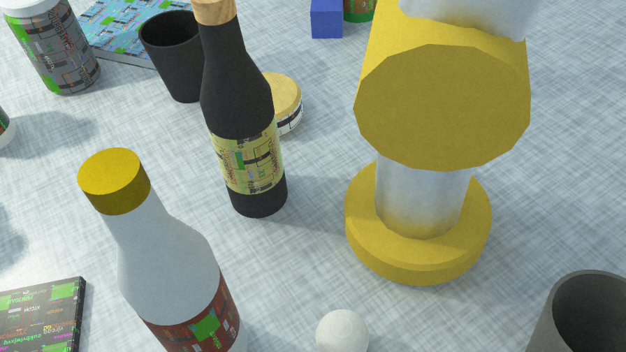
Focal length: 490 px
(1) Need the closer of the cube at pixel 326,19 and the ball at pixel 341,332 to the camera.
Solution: The ball, I think.
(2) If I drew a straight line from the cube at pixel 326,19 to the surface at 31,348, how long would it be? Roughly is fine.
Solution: It's about 20 inches.
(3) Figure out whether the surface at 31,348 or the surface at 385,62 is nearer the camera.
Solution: The closer one is the surface at 385,62.
